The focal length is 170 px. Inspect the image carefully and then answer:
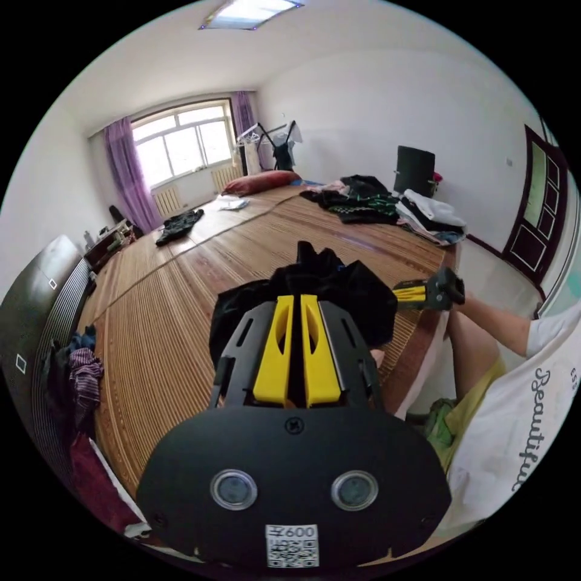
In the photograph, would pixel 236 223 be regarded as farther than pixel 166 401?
Yes

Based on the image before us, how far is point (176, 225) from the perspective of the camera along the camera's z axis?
1.337 metres

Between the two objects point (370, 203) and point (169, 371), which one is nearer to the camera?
point (169, 371)

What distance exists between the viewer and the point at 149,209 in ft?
10.316

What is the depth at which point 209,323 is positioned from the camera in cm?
60.2

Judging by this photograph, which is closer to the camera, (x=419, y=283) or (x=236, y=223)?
(x=419, y=283)

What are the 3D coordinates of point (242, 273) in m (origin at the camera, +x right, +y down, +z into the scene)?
(-0.231, -0.104, 0.775)

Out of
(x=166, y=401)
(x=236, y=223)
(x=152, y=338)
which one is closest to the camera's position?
(x=166, y=401)

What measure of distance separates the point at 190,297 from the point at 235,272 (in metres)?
0.244

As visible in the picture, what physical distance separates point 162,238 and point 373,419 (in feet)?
5.590

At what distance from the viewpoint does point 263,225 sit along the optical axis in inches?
43.70

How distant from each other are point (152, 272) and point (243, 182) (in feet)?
4.671

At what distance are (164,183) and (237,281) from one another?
16.627 ft

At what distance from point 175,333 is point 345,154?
4272 millimetres

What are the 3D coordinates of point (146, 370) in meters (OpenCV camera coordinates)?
(-0.542, 0.277, 0.460)

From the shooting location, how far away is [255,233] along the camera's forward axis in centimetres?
104.0

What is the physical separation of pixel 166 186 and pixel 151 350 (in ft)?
16.895

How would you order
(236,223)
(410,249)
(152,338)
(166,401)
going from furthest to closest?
1. (236,223)
2. (410,249)
3. (152,338)
4. (166,401)

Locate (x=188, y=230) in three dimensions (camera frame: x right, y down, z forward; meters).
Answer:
(-0.912, -0.566, 1.277)

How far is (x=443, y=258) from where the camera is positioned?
2.275 ft

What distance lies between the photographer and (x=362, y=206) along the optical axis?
1.054 meters

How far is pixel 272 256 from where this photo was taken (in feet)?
2.770

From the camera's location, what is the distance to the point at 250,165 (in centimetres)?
347.0
